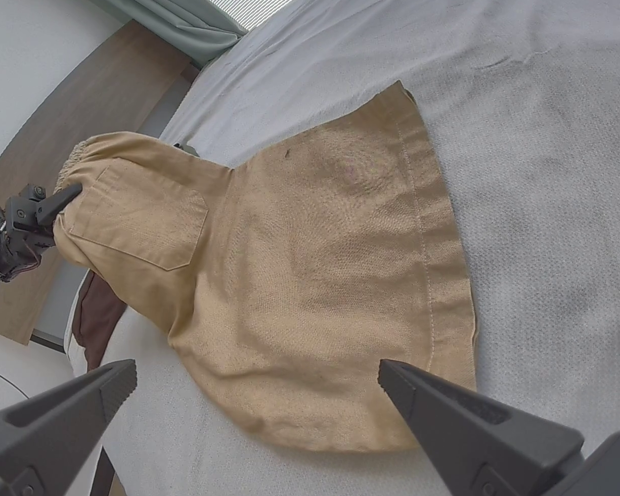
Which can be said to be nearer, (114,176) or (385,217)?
(385,217)

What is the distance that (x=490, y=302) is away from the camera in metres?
0.122

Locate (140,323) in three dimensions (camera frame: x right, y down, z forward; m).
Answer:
(-0.237, 0.113, 0.317)

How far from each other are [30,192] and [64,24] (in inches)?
48.11

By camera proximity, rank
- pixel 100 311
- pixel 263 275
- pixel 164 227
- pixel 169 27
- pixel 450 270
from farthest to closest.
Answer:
1. pixel 169 27
2. pixel 100 311
3. pixel 164 227
4. pixel 263 275
5. pixel 450 270

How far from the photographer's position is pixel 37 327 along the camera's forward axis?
0.567 metres

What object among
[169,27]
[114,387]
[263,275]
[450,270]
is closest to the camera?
[114,387]

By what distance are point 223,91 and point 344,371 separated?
2.260ft

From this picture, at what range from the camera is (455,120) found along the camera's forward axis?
174 millimetres

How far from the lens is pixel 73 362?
19.08 inches

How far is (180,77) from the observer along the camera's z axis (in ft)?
3.435

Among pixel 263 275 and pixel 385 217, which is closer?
pixel 385 217

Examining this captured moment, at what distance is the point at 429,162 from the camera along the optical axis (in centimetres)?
16.8

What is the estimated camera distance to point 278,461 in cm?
13.9

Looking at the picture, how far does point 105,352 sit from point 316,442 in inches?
16.82

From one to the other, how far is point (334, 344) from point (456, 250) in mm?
89

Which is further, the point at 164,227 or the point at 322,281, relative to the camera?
the point at 164,227

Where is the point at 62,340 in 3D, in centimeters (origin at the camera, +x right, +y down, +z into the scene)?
(-83.1, 34.4, 62.9)

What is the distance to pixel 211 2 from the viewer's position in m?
0.825

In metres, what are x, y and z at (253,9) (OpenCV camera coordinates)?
(-0.207, -1.083, 0.904)

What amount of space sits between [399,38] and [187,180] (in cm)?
31.4

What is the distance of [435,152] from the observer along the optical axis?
175 mm

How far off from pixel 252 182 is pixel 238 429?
234mm
